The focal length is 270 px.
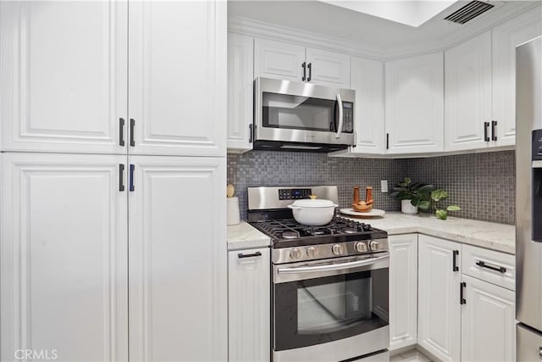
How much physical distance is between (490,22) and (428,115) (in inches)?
26.5

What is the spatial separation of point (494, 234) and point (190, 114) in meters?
1.89

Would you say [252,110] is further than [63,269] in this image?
Yes

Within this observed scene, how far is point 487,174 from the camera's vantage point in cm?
213

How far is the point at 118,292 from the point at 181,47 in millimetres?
1221

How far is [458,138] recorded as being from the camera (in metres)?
2.03

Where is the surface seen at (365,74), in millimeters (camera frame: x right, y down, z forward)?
(769, -869, 2223)

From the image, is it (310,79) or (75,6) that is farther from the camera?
(310,79)

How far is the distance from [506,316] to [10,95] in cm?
250

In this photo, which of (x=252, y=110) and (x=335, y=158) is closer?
(x=252, y=110)

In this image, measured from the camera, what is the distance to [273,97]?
1845mm

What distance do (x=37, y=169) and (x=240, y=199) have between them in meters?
1.27

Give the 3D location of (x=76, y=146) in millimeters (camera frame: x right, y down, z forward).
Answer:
(-849, -152, 1192)

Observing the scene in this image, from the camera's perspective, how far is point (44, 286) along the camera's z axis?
3.80ft

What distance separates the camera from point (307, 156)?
2.40 meters

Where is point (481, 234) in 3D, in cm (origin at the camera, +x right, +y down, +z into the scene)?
(127, 32, 164)

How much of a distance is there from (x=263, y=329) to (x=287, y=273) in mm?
339

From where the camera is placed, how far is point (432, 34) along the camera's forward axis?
2.04 meters

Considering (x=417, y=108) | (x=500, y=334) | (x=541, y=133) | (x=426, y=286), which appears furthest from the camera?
(x=417, y=108)

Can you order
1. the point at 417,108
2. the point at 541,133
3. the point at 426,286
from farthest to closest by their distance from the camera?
the point at 417,108 > the point at 426,286 > the point at 541,133

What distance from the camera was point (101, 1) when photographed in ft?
4.02

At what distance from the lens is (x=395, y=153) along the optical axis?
2287mm

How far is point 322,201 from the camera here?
1910 millimetres
